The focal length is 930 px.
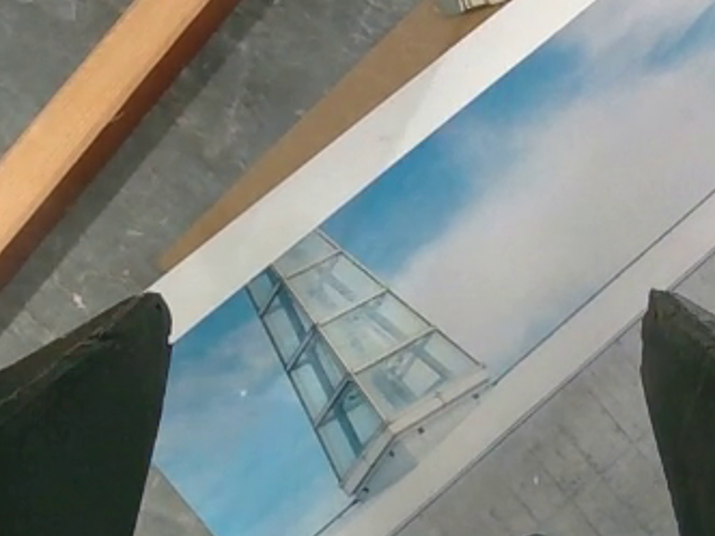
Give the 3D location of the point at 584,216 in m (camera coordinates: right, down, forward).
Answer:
(0.061, -0.014, 0.245)

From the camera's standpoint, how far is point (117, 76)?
23.0 cm

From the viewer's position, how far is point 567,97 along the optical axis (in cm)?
24.8

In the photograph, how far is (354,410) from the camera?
0.24 m

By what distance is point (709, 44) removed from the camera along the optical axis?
24.9 cm

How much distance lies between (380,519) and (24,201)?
0.385ft

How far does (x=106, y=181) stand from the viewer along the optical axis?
0.812ft

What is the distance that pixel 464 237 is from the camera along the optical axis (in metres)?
0.24

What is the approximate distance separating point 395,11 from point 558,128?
2.17 inches

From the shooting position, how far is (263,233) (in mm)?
244

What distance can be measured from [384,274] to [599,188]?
62mm

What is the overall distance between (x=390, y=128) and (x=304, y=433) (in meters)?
0.08

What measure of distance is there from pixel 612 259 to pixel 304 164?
0.09 m

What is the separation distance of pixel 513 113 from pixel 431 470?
0.10 m

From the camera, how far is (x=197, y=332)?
24.2 centimetres

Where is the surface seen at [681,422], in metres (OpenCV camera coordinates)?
(0.045, 0.021, 0.128)

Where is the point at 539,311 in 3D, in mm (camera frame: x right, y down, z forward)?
(48, 11, 243)

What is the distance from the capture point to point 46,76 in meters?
0.25
